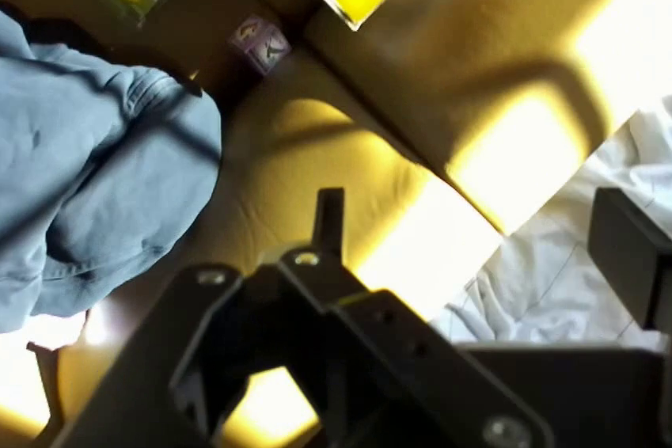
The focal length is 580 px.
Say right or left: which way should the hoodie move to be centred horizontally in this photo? right
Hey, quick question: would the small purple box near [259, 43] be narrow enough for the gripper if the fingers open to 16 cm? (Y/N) Y
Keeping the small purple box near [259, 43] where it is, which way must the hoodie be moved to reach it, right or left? right
